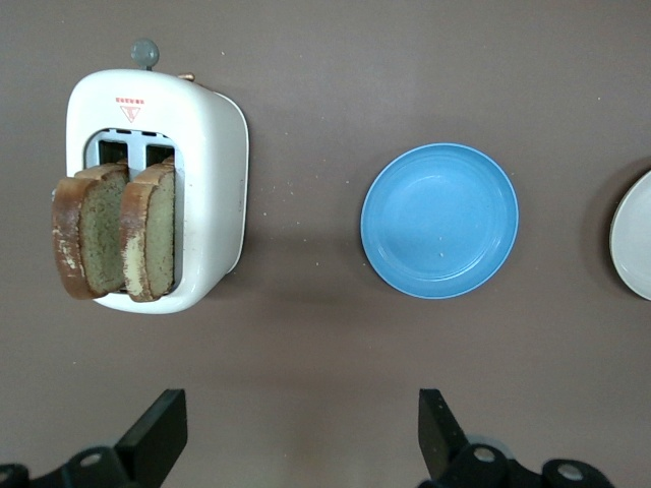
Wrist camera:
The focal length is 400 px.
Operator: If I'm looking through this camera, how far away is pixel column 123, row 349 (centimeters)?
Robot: 55.9
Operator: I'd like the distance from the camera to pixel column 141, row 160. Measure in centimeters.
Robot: 34.4
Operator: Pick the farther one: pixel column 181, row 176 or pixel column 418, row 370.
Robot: pixel column 418, row 370
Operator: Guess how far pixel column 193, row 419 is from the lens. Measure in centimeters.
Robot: 58.5
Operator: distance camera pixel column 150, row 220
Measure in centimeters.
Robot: 29.6
